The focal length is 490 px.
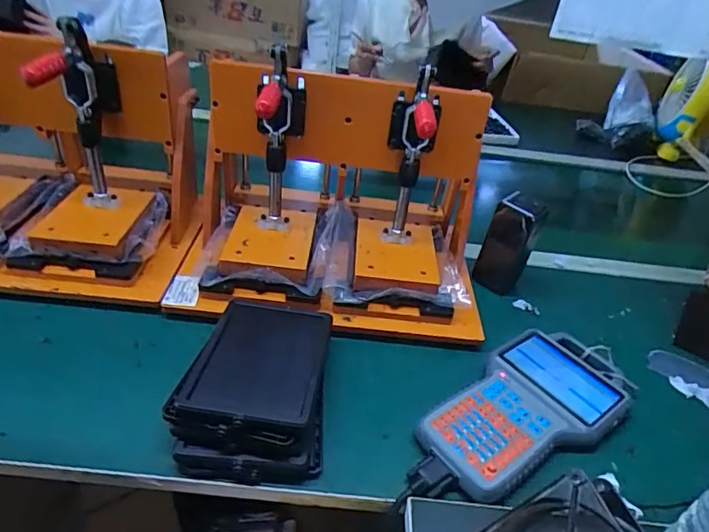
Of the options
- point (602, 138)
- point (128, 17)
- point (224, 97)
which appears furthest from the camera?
point (128, 17)

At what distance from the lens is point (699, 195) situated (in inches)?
43.47

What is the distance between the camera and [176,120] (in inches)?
25.72

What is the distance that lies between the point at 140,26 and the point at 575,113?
4.723 feet

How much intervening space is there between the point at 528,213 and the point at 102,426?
20.69 inches

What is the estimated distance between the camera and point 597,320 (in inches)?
26.36

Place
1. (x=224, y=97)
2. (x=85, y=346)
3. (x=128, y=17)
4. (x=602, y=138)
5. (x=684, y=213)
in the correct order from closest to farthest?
(x=85, y=346), (x=224, y=97), (x=684, y=213), (x=602, y=138), (x=128, y=17)

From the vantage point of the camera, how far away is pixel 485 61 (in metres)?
1.371

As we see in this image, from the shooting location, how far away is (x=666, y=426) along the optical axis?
1.783ft

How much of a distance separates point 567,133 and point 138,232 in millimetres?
1143

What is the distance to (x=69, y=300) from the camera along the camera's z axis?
56.9cm

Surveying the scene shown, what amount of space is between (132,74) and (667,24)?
0.632 m

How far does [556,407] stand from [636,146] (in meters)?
1.047

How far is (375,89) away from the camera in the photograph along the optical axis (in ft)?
1.875

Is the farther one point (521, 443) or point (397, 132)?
point (397, 132)

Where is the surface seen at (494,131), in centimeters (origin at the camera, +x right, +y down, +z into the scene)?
(34.2, -33.1, 121.0)

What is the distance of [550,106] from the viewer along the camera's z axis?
5.192 ft

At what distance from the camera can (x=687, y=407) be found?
22.19 inches

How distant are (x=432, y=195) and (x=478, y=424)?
35.5 centimetres

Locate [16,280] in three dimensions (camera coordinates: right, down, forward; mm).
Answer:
(-386, 16, 562)

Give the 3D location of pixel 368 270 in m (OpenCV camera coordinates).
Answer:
(0.017, 0.006, 0.602)

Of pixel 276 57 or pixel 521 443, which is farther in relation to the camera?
pixel 276 57

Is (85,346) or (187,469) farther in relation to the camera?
(85,346)
